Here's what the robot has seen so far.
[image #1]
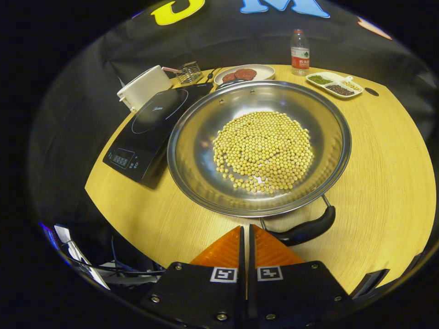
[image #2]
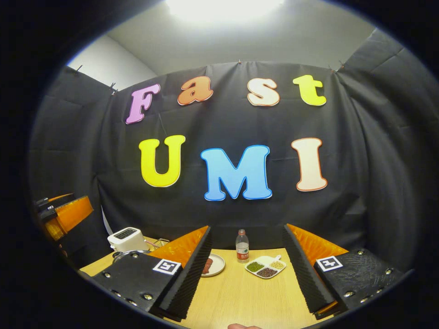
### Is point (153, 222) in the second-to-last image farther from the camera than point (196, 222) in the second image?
nope

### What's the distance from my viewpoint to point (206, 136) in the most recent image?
29.2 inches

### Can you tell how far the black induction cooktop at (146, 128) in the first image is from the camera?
12.9 inches

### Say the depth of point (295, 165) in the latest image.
25.1 inches

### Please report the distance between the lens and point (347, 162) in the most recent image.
21.8 inches

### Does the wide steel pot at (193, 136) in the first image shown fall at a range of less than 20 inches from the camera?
yep

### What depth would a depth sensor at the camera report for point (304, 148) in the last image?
24.6 inches

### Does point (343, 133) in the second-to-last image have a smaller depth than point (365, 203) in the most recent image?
yep

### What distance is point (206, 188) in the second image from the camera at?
28.9 inches

